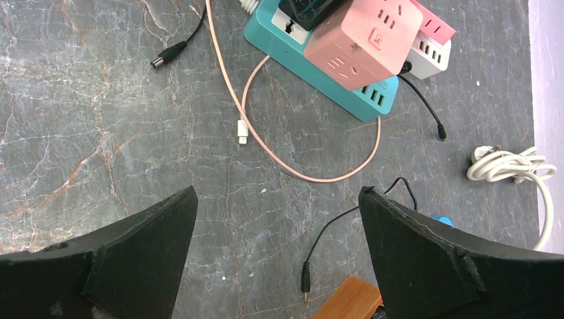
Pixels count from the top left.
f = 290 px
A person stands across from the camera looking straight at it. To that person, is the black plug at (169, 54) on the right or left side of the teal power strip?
right
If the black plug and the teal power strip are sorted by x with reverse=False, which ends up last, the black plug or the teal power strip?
the teal power strip
